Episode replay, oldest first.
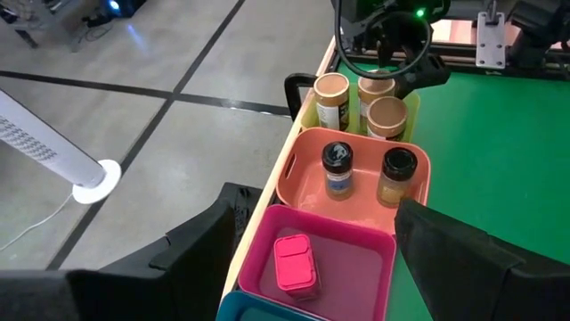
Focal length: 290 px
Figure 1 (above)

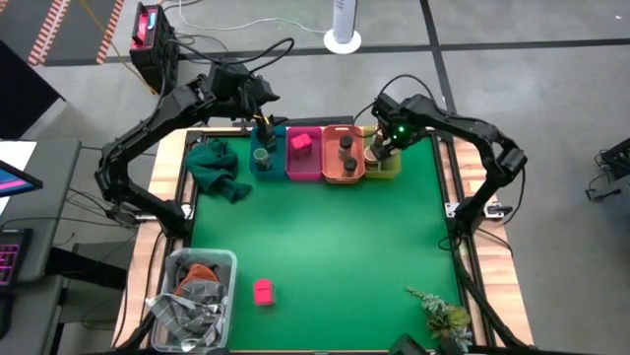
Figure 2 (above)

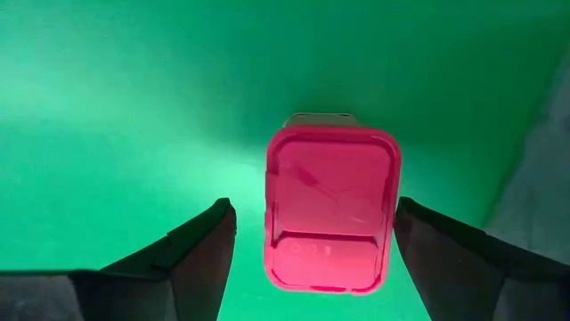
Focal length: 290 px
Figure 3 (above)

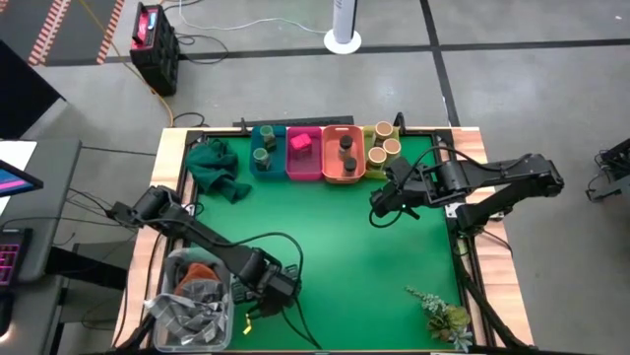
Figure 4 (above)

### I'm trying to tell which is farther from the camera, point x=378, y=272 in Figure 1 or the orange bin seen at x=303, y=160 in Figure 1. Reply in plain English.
Looks like the orange bin seen at x=303, y=160 in Figure 1.

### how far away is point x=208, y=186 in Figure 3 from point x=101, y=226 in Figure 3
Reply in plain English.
It's about 8.0 cm.

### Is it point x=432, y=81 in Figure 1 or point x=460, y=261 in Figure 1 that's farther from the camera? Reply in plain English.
Point x=432, y=81 in Figure 1 sits farther back.

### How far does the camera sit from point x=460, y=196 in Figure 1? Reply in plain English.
Looks like 45.4 cm.

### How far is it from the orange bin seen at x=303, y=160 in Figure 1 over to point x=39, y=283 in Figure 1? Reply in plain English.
Best guess: 46.9 cm.

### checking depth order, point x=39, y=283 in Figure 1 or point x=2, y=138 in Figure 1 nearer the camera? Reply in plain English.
Closer: point x=39, y=283 in Figure 1

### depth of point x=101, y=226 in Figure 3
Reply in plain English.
18.8 cm, roughly.

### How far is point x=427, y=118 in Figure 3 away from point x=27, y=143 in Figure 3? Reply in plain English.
About 23.9 cm.

